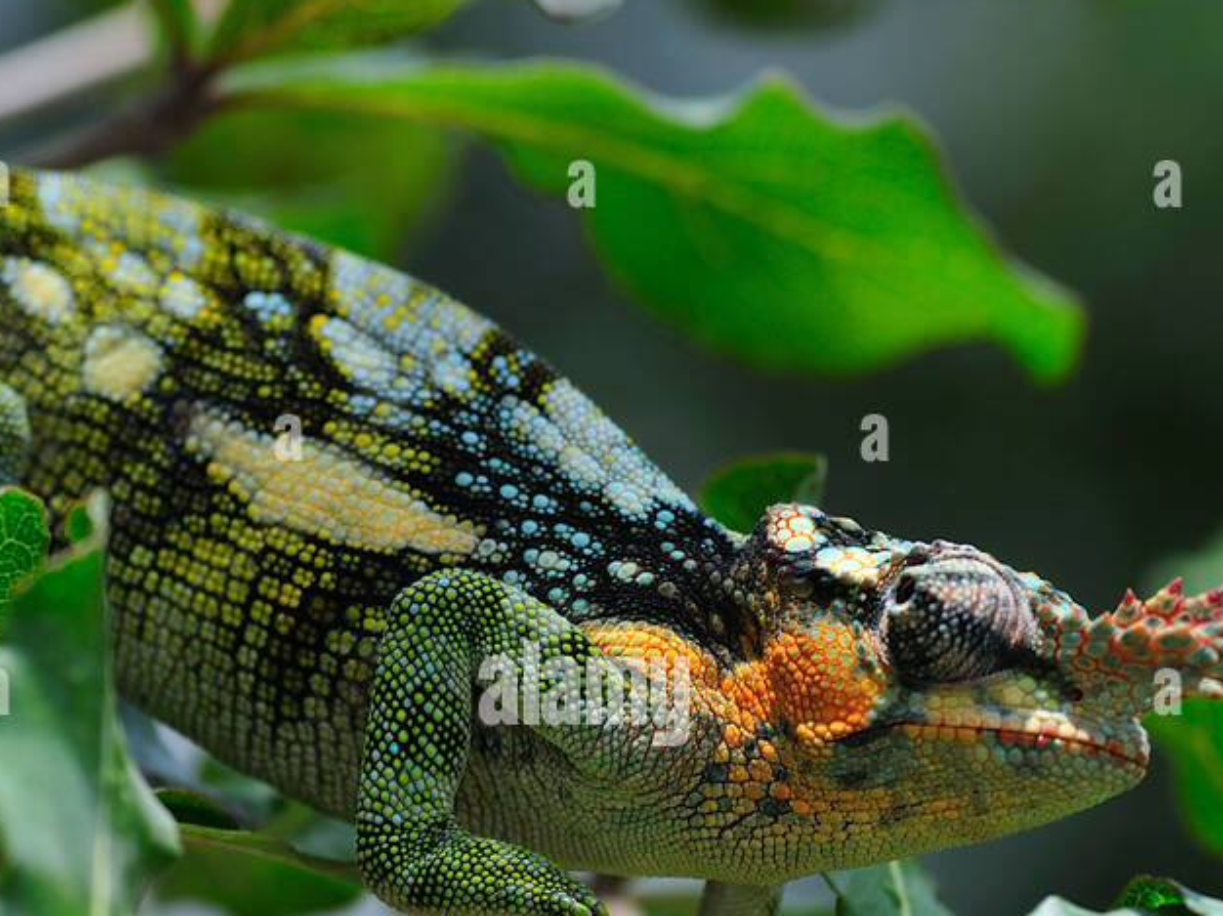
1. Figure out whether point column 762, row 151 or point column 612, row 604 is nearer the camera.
Point column 612, row 604
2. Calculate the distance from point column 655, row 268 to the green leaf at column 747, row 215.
0.009 m
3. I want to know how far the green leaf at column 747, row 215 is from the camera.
0.201 m
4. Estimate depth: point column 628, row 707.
0.161 m
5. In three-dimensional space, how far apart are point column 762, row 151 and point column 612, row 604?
0.044 m
